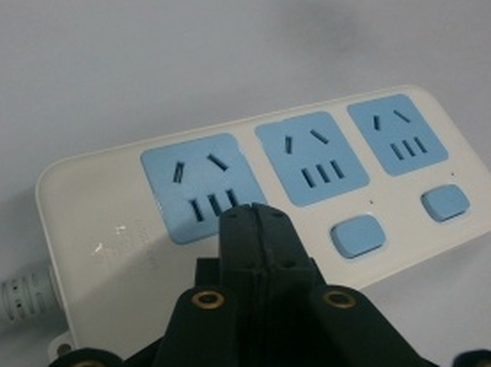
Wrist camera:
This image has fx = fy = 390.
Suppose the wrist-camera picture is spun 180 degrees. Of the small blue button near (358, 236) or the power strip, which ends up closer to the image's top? The small blue button.
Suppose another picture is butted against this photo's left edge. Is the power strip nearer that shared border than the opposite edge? No.
